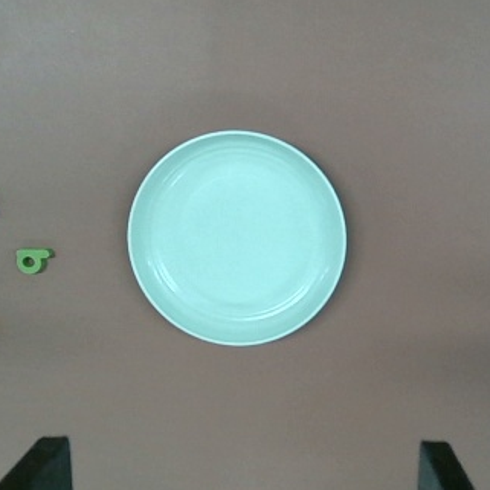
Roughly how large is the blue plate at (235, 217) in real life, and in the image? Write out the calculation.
Real span ≈ 19.7 cm
Opposite edges: (128, 238), (345, 238)
Span in the image = 345 - 128 = 217 px
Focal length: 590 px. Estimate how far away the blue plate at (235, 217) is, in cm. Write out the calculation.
Depth = focal length · real span / span in the image = 590 · 19.7 / 217 = 53.6 cm
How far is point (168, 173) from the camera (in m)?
0.534
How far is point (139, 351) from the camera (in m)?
0.586
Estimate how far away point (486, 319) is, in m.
0.563
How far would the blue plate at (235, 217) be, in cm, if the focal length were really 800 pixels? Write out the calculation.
Depth = focal length · real span / span in the image = 800 · 19.7 / 217 = 72.6 cm
